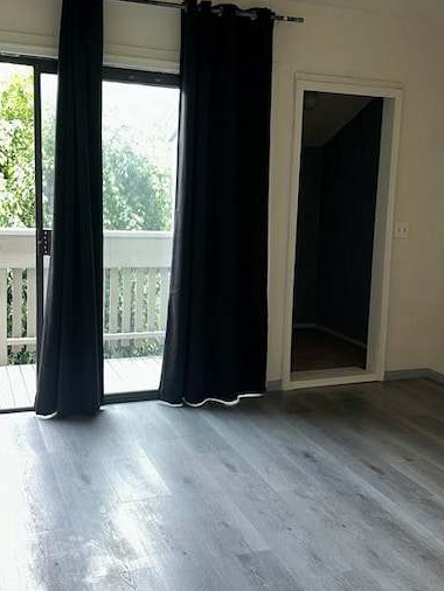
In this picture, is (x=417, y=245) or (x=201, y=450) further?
(x=417, y=245)

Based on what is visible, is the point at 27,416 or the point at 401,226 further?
the point at 401,226

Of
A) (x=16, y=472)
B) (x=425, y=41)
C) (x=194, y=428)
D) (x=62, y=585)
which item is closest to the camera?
(x=62, y=585)

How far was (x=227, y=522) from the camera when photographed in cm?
273

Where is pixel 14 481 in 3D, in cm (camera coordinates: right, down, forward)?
(-93, 83, 309)

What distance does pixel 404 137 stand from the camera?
15.3 ft

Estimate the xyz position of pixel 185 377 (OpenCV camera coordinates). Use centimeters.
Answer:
(-22, 50, 415)

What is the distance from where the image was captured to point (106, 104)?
156 inches

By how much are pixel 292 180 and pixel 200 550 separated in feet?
8.39

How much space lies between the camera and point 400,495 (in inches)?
119

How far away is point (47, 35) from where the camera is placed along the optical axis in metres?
3.72

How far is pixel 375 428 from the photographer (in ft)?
12.8

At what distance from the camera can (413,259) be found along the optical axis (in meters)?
4.82

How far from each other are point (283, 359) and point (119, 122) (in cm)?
185

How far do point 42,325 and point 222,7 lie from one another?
2.11 metres

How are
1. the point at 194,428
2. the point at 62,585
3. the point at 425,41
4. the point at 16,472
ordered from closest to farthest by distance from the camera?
the point at 62,585, the point at 16,472, the point at 194,428, the point at 425,41

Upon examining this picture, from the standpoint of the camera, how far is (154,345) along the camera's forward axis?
4.35 meters

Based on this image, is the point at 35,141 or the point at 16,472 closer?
the point at 16,472

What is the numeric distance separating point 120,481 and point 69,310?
1094 millimetres

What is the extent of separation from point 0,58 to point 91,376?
5.96ft

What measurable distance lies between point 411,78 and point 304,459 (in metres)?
2.76

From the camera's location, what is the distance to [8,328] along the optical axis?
5.11 m

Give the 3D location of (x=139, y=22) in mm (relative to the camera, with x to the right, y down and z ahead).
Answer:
(-471, -1568, 3913)
